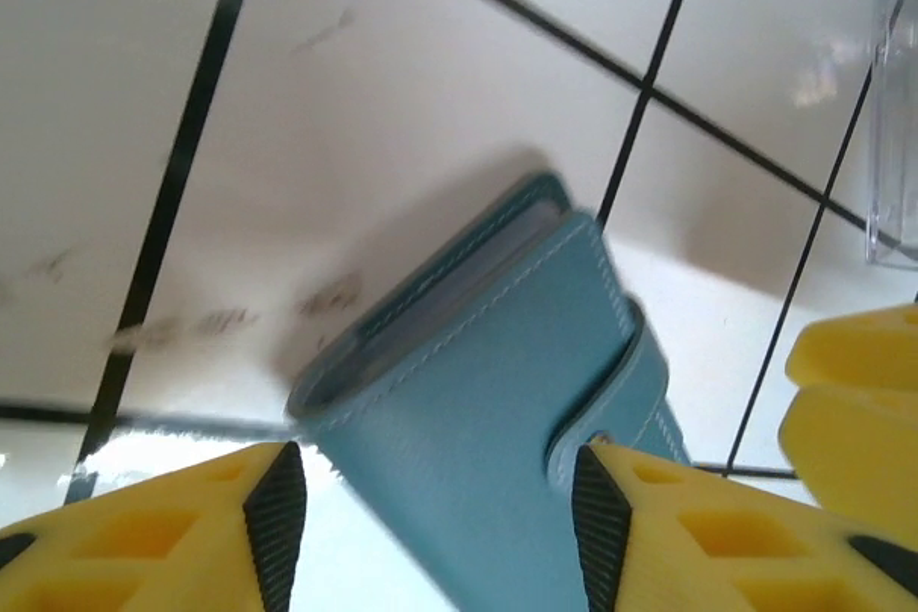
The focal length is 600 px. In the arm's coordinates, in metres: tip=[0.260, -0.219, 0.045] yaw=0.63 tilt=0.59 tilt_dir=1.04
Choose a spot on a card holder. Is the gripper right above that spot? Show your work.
Card holder: pixel (455, 406)
Going straight down, the gripper lands at: (378, 413)
Gap right in the image ≈ 0.018 m
Gap up in the image ≈ -0.003 m
Image right, in the arm's axes = (cos(yaw), sin(yaw)) = (cos(0.63), sin(0.63)) = (0.808, 0.589)
Image up, in the arm's axes = (-sin(yaw), cos(yaw)) = (-0.589, 0.808)
Move = gap right × image right + gap up × image up = 0.018 × (0.808, 0.589) + (-0.003) × (-0.589, 0.808) = (0.016, 0.008) m
New position = tip + move = (0.260, -0.219) + (0.016, 0.008) = (0.276, -0.211) m
Length of the move = √(0.016² + 0.008²) = 0.018 m
Lined up (within 0.02 m)? 0.018 < 0.02, so yes
